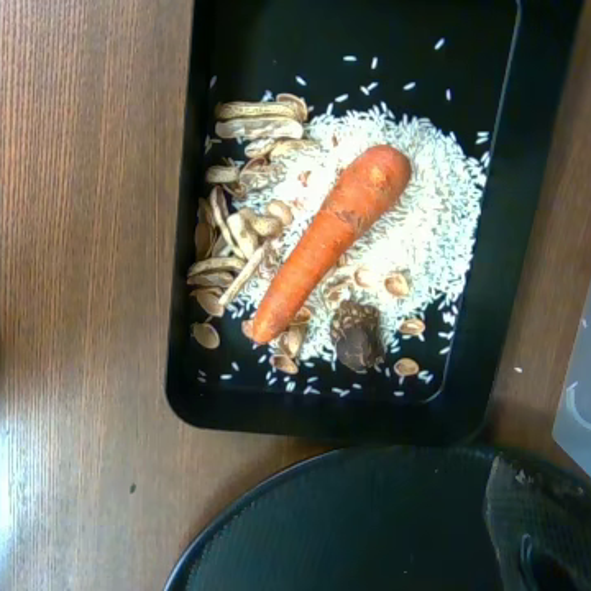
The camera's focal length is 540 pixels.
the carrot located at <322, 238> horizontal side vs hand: right
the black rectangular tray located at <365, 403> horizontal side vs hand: right
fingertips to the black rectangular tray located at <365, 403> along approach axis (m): 0.212
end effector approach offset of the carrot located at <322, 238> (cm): 20.8
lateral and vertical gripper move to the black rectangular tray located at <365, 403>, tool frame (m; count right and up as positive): (0.086, -0.143)
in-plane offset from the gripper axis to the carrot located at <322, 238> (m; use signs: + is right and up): (0.049, -0.028)
